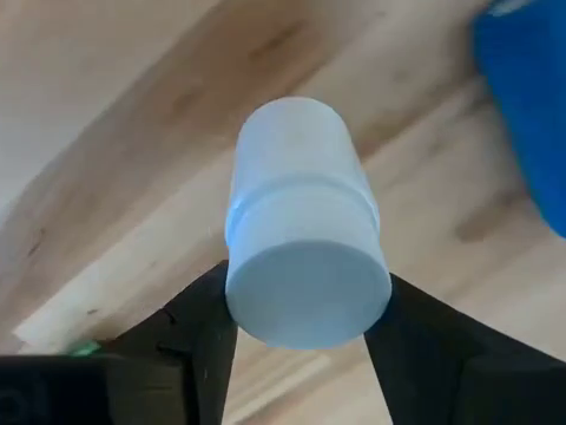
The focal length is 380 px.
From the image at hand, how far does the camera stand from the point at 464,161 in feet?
0.579

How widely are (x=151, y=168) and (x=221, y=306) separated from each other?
0.333ft

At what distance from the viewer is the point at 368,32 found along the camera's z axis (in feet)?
0.493

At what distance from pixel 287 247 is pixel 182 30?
0.110m

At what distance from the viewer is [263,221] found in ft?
0.259

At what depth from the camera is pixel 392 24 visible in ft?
0.492

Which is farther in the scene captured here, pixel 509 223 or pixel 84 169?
pixel 509 223

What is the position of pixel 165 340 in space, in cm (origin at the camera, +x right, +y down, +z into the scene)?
(-1.9, 2.1, 6.1)

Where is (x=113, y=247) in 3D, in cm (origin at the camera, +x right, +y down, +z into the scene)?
(-8.0, 1.6, 17.7)

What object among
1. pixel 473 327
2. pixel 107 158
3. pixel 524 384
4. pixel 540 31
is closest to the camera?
pixel 524 384

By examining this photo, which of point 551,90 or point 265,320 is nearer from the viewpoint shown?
point 265,320

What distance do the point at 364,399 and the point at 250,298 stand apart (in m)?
0.193

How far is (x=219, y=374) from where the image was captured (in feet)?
0.269

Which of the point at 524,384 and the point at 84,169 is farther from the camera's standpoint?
the point at 84,169

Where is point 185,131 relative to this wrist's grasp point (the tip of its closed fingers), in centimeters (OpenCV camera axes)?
(-4.7, -5.4, 4.9)

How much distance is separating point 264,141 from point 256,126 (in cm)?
1.3

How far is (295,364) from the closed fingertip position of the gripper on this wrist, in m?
0.127

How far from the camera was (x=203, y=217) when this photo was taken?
0.175 meters

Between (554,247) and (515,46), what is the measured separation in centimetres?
11.5

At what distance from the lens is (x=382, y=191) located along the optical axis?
179 mm

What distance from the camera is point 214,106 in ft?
0.510

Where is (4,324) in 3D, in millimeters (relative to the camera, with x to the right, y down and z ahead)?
(-143, 57, 188)

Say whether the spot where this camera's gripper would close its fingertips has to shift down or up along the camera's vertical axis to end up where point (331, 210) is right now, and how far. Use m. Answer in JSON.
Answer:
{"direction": "up", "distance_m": 0.020}

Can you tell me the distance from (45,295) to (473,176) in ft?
0.704

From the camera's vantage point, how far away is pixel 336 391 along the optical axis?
23.0cm

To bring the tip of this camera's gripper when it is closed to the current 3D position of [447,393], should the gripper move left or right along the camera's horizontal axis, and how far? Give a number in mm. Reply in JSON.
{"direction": "right", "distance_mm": 22}

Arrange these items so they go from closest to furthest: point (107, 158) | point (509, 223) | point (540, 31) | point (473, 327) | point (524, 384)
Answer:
point (524, 384) → point (473, 327) → point (540, 31) → point (107, 158) → point (509, 223)
